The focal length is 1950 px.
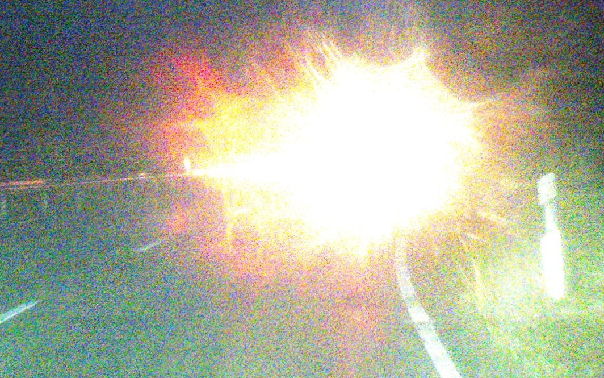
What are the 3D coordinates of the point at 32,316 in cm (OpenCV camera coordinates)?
(-229, 108, 1651)

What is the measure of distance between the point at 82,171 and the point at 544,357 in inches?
1914

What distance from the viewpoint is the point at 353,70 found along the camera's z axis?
31.3 metres

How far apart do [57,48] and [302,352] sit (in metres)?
46.5

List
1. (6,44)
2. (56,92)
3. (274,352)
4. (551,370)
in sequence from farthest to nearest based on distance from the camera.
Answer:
(56,92) > (6,44) > (274,352) > (551,370)

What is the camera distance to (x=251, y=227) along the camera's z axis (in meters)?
31.4

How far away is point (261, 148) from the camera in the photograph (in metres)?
31.3

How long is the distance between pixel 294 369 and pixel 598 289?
4.32 m

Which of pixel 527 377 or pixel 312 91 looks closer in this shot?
pixel 527 377

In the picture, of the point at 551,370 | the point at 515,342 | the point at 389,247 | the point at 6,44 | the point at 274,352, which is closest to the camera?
the point at 551,370

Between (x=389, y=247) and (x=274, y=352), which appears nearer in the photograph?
(x=274, y=352)

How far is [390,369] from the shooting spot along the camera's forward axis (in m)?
13.2

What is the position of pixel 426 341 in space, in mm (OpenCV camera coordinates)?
(935, 1135, 14646)

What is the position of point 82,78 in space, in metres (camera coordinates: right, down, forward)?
(-6.82, -3.42, 60.25)

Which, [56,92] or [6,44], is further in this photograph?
[56,92]

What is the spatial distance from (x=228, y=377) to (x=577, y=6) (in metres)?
36.7

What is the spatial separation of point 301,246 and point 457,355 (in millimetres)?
17703

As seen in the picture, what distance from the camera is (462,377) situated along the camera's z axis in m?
12.4

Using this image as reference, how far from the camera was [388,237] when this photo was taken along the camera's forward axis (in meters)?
31.3

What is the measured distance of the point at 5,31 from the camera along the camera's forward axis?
153 feet

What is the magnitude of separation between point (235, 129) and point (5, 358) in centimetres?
1788

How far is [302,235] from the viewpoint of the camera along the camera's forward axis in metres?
31.3

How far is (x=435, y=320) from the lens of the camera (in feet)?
53.7
